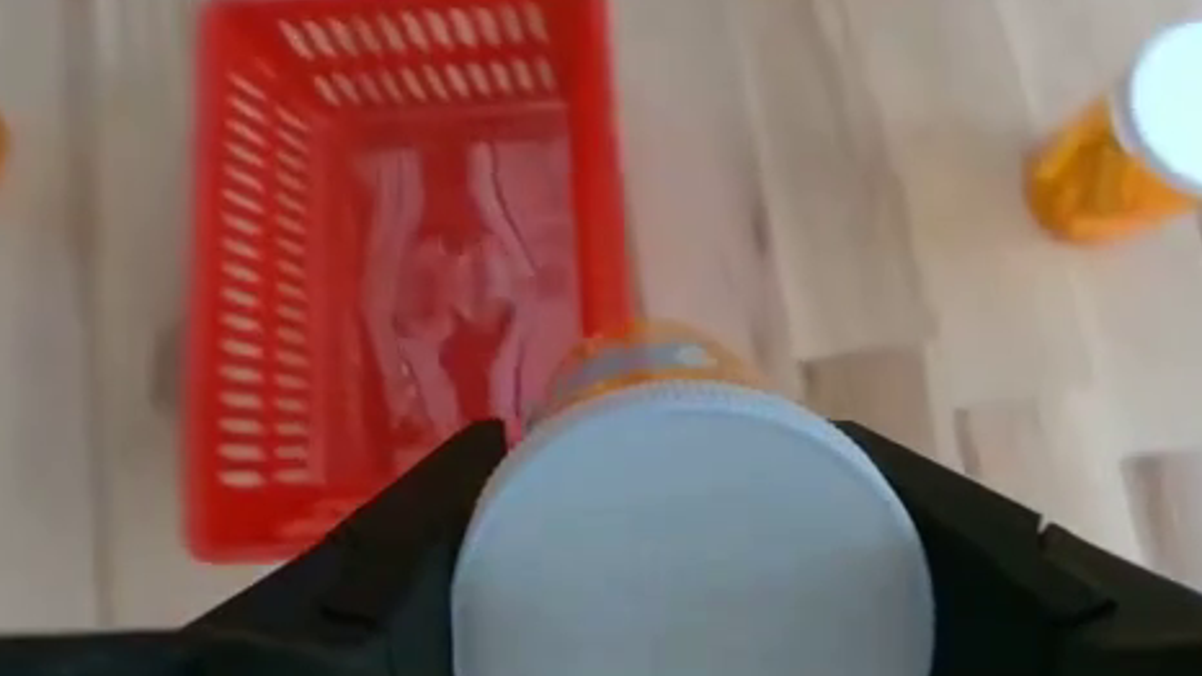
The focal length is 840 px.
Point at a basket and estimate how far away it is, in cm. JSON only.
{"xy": [413, 267], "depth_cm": 26.9}
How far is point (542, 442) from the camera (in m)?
0.073
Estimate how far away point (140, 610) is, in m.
0.256
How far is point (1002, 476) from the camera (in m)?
0.254
